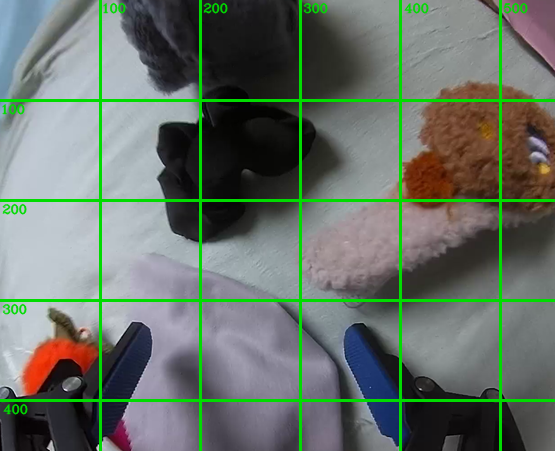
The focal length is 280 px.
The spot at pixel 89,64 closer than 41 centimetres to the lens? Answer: Yes.
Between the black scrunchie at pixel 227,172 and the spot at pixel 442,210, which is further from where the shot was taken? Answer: The black scrunchie at pixel 227,172, it's more distant.
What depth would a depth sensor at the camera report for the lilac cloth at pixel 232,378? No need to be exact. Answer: Maybe 10 centimetres.
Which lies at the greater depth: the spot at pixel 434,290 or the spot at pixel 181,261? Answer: The spot at pixel 181,261 is the farther one.
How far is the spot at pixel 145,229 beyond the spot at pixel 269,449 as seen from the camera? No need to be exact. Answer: 7 centimetres farther.
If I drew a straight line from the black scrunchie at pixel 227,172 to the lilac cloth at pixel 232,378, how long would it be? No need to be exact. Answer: It's about 9 centimetres.
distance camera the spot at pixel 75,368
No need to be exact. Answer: 10 centimetres from the camera.
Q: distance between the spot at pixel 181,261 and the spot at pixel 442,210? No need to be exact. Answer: 12 centimetres
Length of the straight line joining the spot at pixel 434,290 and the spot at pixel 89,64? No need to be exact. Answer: The distance is about 33 centimetres.
